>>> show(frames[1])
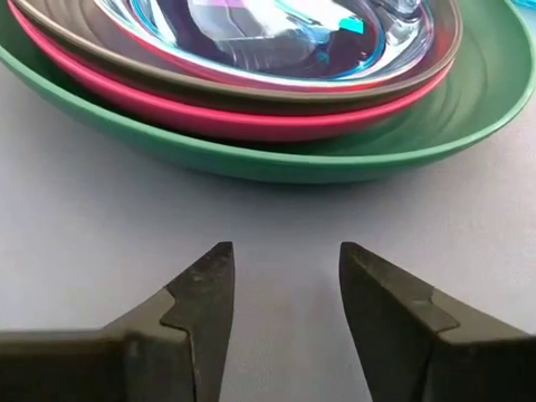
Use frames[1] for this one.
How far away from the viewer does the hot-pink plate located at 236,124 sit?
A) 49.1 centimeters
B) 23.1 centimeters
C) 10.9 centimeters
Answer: C
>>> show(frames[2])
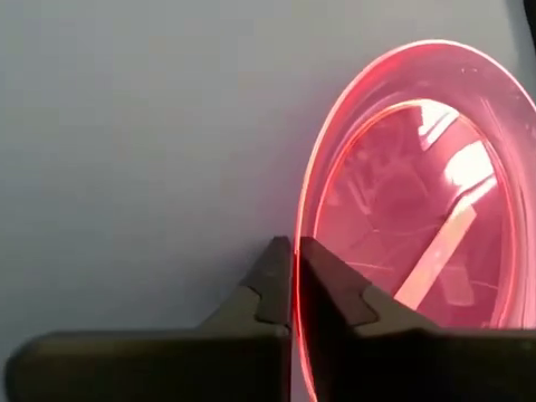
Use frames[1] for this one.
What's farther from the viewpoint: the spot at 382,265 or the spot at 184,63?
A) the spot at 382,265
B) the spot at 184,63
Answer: B
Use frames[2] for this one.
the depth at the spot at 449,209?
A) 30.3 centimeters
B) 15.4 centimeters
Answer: B
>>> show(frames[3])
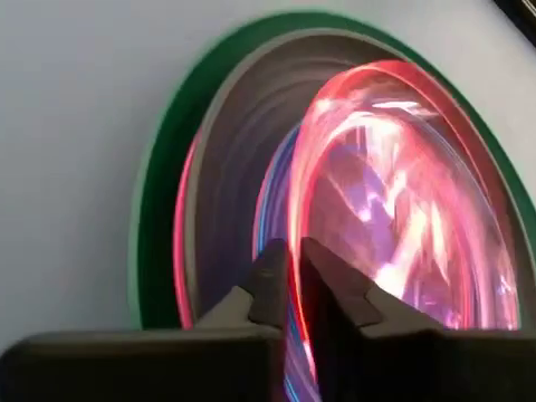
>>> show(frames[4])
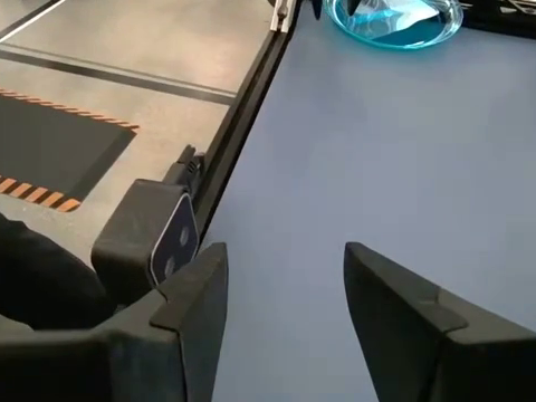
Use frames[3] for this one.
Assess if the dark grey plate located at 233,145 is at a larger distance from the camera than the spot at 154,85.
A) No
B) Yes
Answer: A
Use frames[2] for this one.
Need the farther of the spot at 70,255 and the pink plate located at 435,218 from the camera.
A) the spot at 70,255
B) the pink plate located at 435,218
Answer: B
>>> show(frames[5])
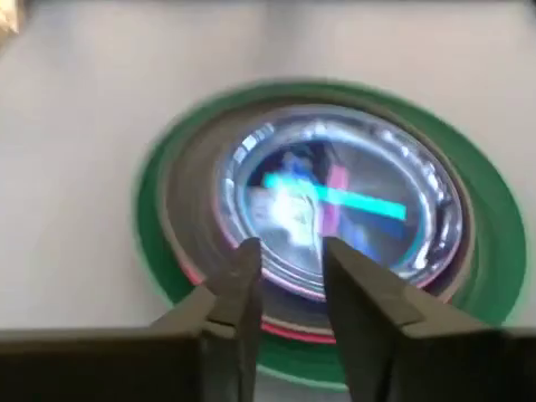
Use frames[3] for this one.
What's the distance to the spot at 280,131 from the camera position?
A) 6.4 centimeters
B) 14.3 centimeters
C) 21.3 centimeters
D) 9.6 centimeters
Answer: B
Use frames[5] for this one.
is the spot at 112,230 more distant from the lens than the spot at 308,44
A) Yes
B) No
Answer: B
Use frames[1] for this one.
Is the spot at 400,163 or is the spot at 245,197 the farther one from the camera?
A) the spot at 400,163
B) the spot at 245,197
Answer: B
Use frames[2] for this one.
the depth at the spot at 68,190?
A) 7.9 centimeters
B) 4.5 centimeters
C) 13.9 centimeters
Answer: A
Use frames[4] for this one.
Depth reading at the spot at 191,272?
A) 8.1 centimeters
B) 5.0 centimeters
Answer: A
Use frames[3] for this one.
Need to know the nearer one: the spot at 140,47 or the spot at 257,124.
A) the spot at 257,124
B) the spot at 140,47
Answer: A
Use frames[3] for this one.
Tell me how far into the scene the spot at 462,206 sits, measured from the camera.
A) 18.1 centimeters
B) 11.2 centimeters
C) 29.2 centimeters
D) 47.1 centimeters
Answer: A
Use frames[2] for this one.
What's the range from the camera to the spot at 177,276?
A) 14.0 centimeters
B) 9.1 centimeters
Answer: B
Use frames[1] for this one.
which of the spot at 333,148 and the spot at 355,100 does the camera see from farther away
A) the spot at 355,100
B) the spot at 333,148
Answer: B
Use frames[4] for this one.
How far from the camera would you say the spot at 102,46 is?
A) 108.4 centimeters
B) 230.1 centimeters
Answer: A
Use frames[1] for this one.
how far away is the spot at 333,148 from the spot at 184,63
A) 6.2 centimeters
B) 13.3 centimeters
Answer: A
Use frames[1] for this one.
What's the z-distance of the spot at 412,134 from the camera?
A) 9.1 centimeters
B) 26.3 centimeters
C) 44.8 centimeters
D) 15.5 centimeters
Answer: D
